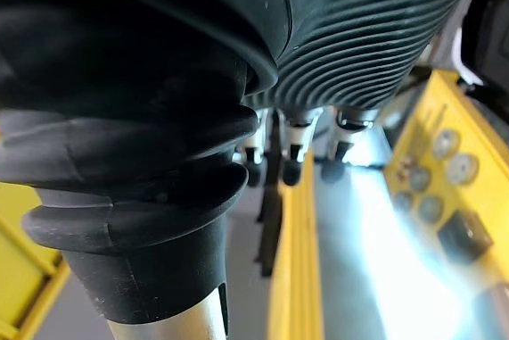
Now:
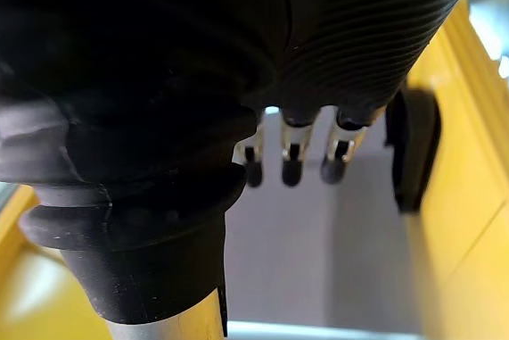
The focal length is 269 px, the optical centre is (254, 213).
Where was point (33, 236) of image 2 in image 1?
on the gripper
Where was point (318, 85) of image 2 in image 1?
on the gripper
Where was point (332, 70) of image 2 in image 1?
on the gripper
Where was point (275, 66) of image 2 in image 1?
on the gripper
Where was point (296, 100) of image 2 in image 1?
on the gripper
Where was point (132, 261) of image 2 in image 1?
on the gripper
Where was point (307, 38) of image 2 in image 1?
on the gripper
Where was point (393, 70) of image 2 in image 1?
on the gripper
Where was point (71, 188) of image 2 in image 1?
on the gripper
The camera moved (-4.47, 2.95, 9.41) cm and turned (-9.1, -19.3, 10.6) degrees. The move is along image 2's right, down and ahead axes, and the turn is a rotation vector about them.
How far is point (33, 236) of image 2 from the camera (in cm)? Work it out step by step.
Match in image 1: it moves with the camera, so can't triangulate
Estimated depth ≈ 6.0 cm
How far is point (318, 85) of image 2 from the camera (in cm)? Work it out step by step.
Match in image 1: it moves with the camera, so can't triangulate
Estimated depth ≈ 7.8 cm
